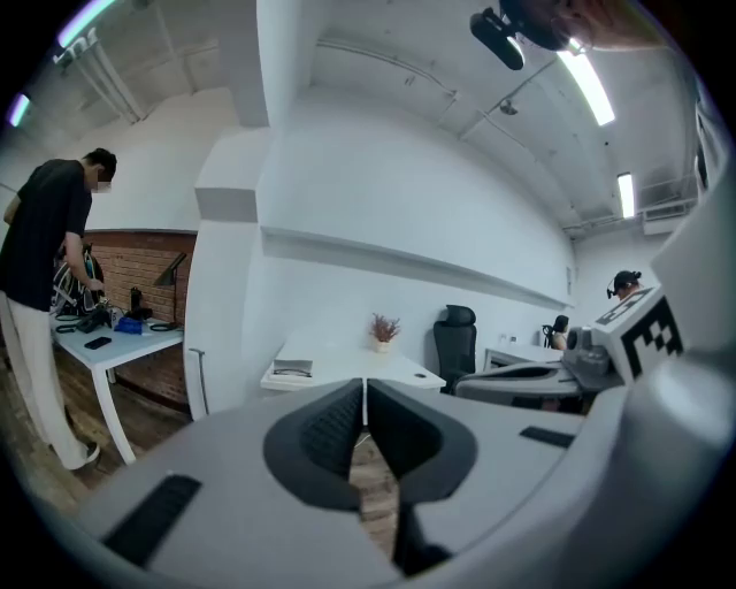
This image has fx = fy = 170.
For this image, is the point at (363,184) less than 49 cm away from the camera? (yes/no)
No
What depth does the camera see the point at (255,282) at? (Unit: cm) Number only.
99.8
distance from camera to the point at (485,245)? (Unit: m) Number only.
1.449
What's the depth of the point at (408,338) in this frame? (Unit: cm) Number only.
134.7
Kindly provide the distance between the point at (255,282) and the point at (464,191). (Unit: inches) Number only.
75.9
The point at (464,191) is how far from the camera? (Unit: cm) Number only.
140.7
